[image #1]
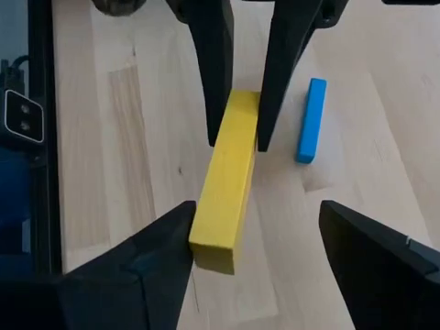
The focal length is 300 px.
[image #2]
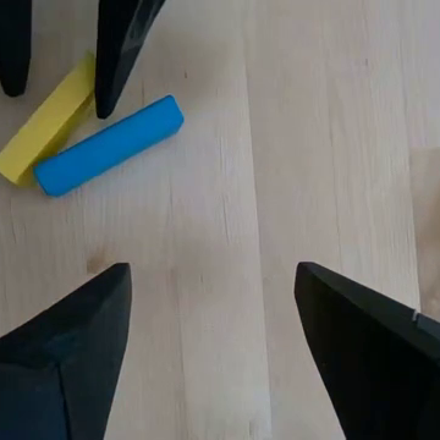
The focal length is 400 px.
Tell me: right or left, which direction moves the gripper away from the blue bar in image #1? Left
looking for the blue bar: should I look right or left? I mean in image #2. Left
